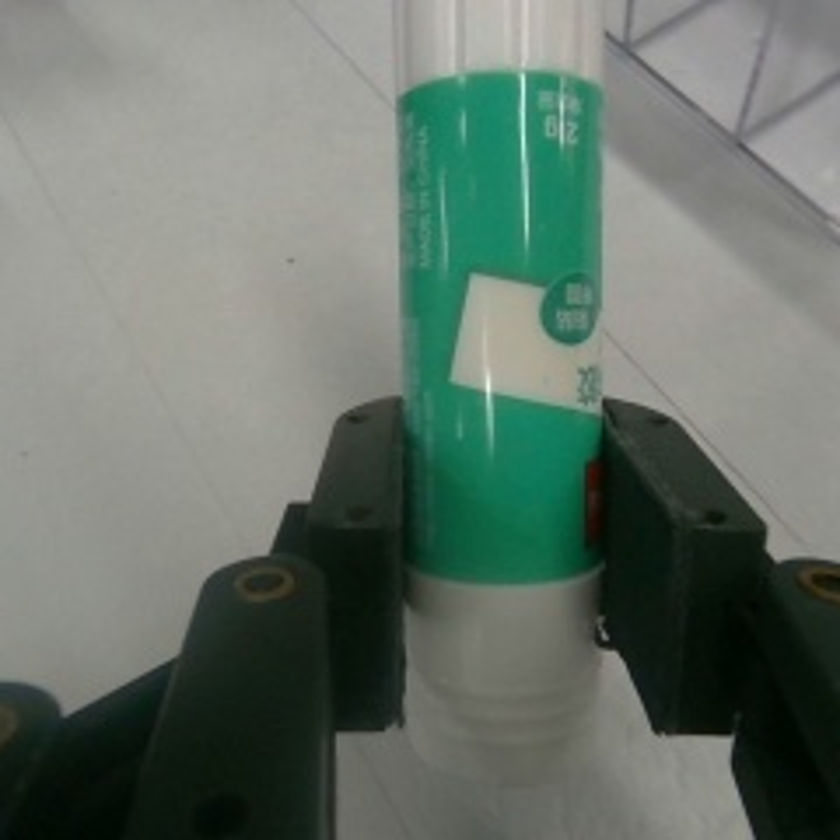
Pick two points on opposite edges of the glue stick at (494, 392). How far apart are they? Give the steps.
Actual size ≈ 2.3 cm
Edges: (407, 392), (600, 392)
Size in pixels = 600 - 407 = 193 px
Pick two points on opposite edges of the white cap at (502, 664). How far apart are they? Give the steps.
Actual size ≈ 2.4 cm
Edges: (502, 586), (502, 782)
Size in pixels = 782 - 586 = 196 px
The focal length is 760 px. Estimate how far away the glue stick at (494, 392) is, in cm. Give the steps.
Depth = focal length · actual size / size in pixels = 760 · 2.3 / 193 = 9.1 cm
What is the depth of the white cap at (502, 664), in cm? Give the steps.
Depth = focal length · actual size / size in pixels = 760 · 2.4 / 196 = 9.3 cm
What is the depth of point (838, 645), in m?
0.06
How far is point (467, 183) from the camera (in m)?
0.09
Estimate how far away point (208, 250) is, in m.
0.20
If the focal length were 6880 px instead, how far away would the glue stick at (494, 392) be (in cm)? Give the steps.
Depth = focal length · actual size / size in pixels = 6880 · 2.3 / 193 = 82.0 cm
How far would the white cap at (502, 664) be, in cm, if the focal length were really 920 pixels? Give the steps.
Depth = focal length · actual size / size in pixels = 920 · 2.4 / 196 = 11.3 cm
